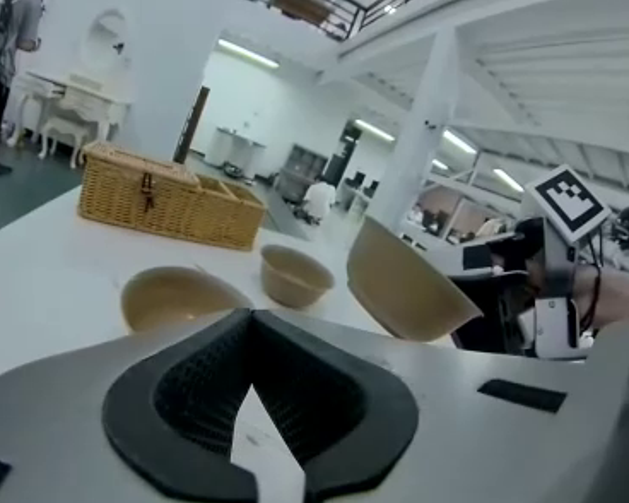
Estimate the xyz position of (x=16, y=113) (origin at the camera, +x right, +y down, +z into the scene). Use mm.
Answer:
(-2640, -1083, 1104)

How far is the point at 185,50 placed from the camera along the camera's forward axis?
1.739 metres

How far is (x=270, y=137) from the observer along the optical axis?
4.893 m

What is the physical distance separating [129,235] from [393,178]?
2031mm

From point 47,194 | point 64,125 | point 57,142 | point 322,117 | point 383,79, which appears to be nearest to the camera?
point 47,194

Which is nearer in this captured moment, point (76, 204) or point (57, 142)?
point (76, 204)

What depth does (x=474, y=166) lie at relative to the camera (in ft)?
7.075

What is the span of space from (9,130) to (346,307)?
10.086 feet

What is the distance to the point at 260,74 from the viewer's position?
4213mm

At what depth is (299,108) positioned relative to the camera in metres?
4.847

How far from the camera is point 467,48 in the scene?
1707 millimetres

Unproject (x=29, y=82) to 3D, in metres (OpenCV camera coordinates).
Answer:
(-2.401, -1.323, 1.026)

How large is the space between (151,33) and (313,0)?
3.005 m

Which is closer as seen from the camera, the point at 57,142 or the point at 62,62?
the point at 62,62

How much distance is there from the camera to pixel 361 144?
224.23 inches

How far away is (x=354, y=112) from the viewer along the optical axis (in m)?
5.310

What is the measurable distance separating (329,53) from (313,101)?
1.345 meters

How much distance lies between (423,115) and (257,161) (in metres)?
3.622

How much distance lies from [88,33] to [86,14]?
8.31 inches

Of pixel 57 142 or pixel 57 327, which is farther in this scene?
pixel 57 142

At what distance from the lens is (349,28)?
11.629 feet

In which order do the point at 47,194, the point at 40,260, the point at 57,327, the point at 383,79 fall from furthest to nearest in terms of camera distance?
the point at 383,79, the point at 47,194, the point at 40,260, the point at 57,327

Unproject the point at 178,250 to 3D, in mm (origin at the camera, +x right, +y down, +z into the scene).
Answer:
(-193, 6, 344)
